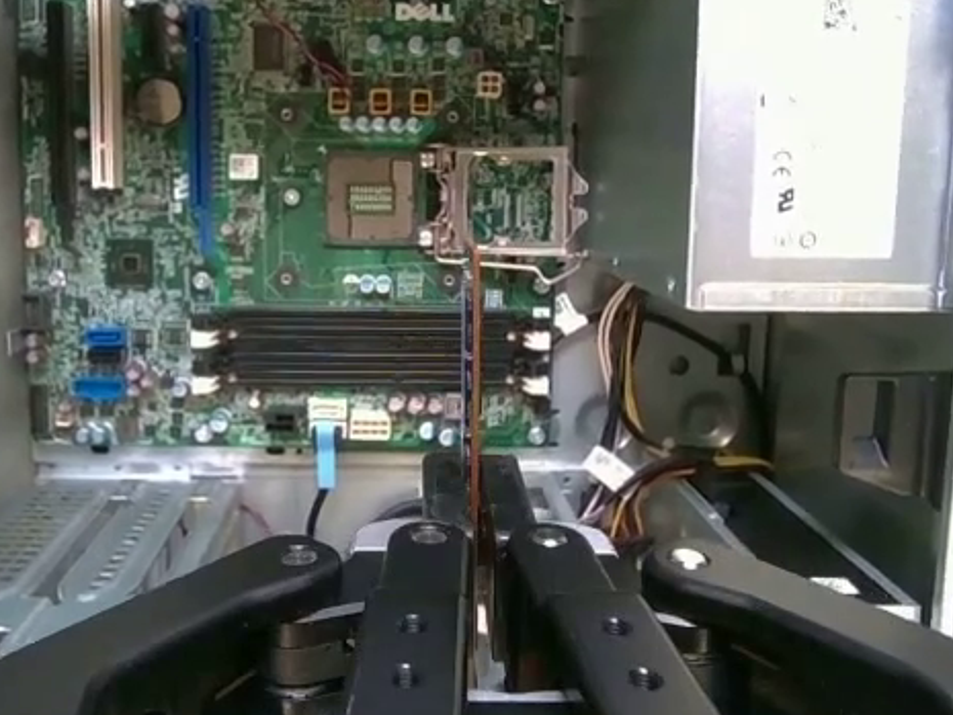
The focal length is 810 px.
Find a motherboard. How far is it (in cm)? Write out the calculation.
Location: (371, 169)
Endpoints: (24, 179), (569, 176)
Apparent size = √((569 − 24)² + (179 − 176)²) = 545 px
Real size ≈ 24.3 cm
Distance = focal length × real size / apparent size = 810 × 24.3 / 545 = 36.1 cm
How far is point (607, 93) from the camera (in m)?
0.325
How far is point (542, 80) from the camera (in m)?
0.364
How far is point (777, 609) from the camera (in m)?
0.091
